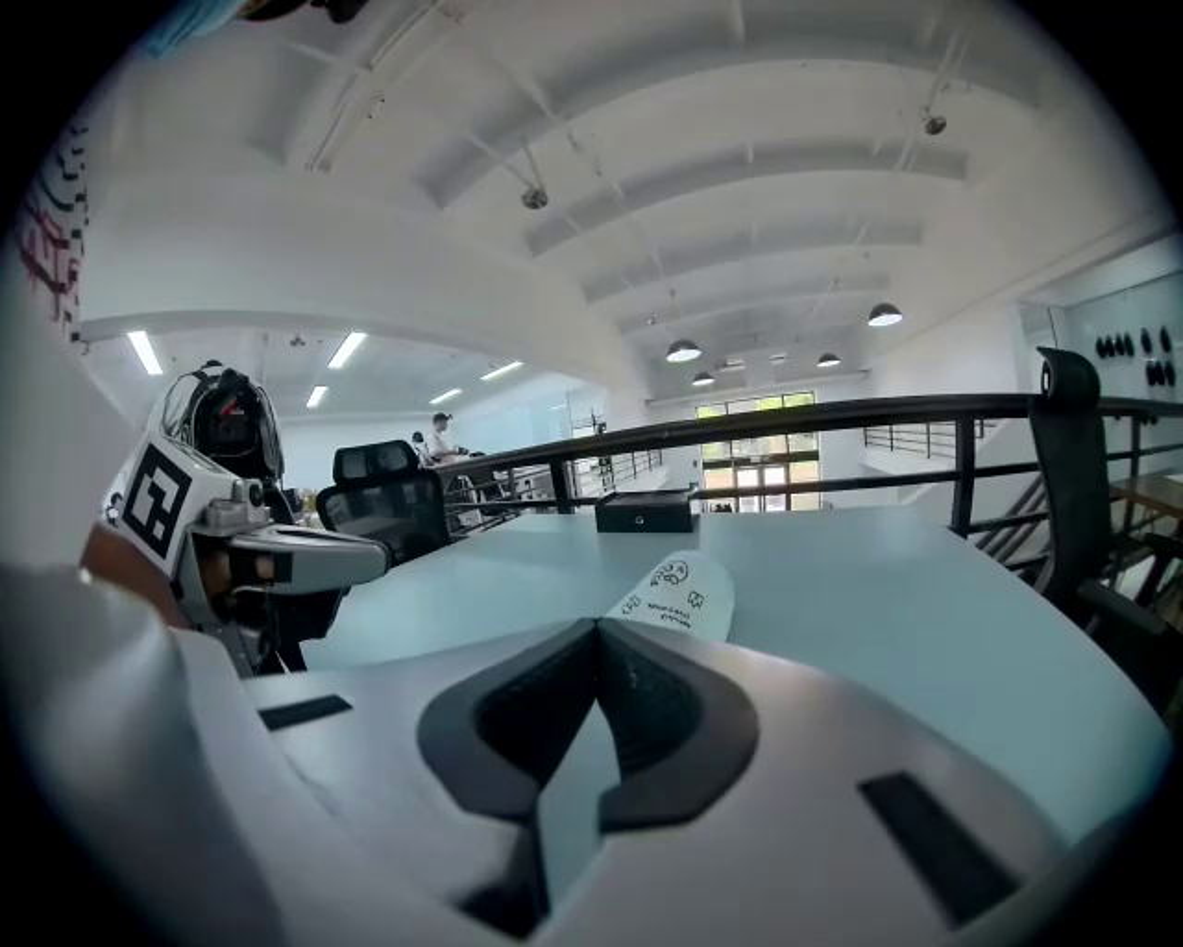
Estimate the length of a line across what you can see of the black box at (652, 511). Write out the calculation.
True span ≈ 23.9 cm
Opposite edges: (596, 511), (690, 511)
Span in pixels = 690 − 596 = 94 px
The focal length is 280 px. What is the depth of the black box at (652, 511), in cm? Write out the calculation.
Depth = focal length × true span / span in pixels = 280 × 23.9 / 94 = 71.2 cm
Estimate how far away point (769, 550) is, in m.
0.468
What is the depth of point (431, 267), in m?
2.105
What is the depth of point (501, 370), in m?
5.258
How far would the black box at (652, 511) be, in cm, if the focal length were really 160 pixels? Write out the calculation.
Depth = focal length × true span / span in pixels = 160 × 23.9 / 94 = 40.7 cm
